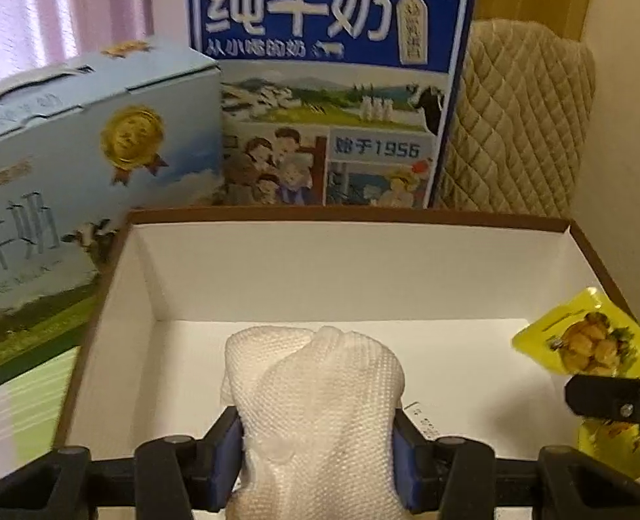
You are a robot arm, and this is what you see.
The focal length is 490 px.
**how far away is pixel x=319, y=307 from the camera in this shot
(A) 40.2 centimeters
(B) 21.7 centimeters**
A

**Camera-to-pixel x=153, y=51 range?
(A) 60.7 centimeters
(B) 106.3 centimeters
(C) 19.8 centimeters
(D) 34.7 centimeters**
D

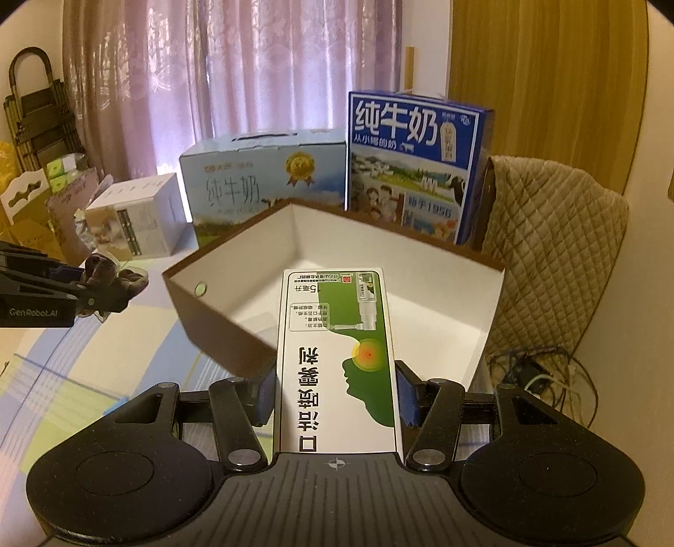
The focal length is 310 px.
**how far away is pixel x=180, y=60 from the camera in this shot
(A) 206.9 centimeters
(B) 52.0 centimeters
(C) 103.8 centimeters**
C

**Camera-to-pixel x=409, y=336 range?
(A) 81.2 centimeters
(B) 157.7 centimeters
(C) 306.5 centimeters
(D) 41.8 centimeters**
D

